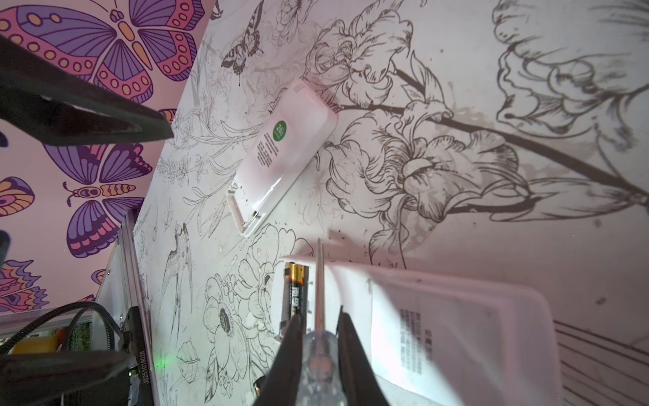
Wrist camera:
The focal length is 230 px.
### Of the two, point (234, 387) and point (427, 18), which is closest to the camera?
Point (427, 18), by the look of it.

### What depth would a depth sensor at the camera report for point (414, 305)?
The depth is 10.7cm.

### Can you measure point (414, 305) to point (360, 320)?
roughly 3.1cm

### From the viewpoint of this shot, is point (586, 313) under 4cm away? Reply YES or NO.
NO

